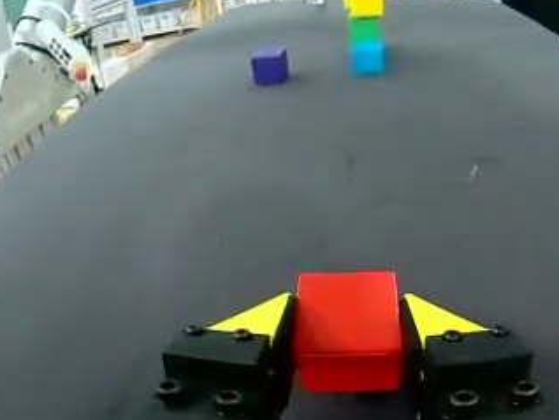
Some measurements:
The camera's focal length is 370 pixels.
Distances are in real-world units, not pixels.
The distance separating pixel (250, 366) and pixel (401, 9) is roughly 72.9 cm.
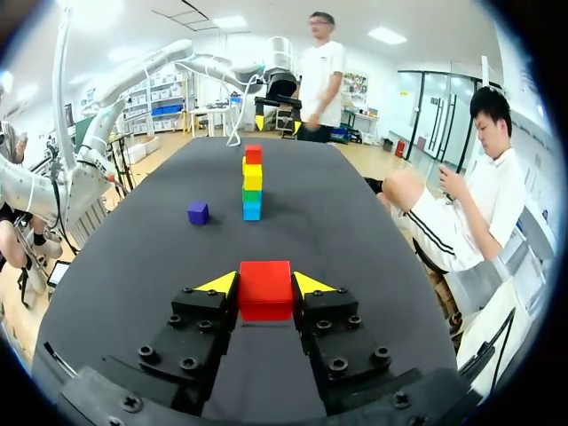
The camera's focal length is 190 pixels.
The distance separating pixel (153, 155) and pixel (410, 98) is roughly 567.8 cm.
